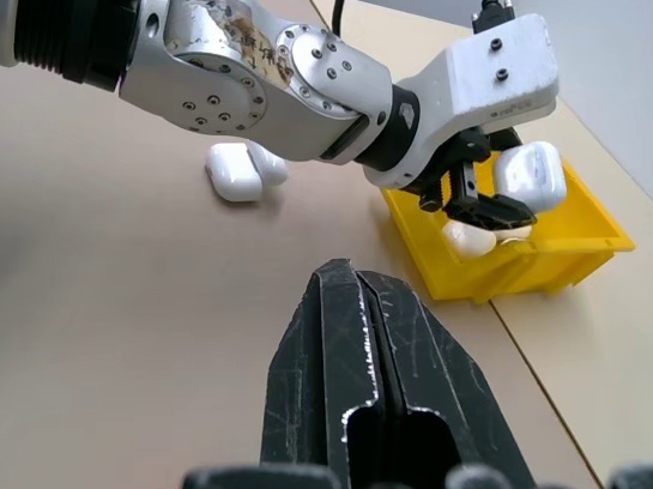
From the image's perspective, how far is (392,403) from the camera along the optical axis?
61mm

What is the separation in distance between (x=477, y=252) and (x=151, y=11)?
0.254 metres

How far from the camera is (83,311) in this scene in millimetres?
251

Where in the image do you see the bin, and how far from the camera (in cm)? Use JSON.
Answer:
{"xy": [540, 254], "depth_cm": 32.7}

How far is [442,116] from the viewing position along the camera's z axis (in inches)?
9.86

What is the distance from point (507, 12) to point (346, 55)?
0.097m

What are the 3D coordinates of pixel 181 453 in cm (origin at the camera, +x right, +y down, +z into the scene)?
(-7.0, 10.1, 22.5)

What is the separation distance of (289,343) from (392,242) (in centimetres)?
31.6

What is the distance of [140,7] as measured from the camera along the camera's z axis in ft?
0.628

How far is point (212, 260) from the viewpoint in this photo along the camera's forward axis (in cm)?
30.3

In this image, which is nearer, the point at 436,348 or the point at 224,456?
the point at 436,348

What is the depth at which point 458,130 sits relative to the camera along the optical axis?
252 millimetres

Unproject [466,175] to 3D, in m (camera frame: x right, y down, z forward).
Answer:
(0.079, -0.039, 0.270)

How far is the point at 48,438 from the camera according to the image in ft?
0.685

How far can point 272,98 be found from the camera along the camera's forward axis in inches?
8.83

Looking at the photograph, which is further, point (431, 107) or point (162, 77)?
point (431, 107)

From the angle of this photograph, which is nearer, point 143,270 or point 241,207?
point 143,270

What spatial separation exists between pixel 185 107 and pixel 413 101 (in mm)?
124
